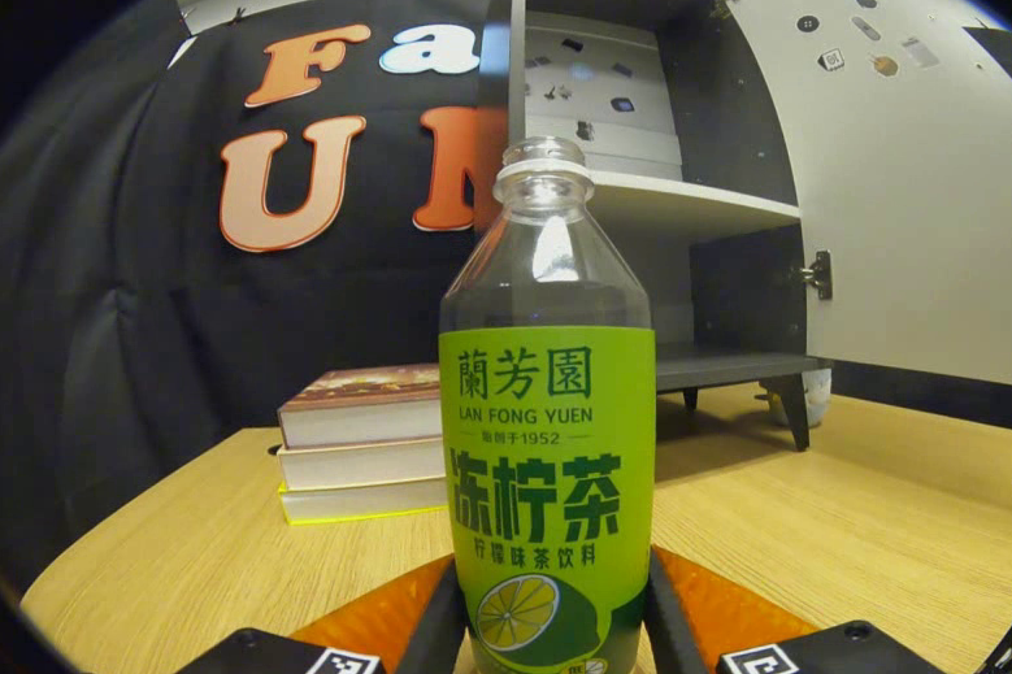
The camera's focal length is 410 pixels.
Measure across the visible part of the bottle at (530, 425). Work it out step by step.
Physical span ≈ 5.3 cm
Edges: (443, 429), (653, 421)
Span in pixels = √((653 − 443)² + (429 − 421)²) = 210 px
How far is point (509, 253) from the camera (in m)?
0.10
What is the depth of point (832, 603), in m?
0.17
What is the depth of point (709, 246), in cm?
58.6
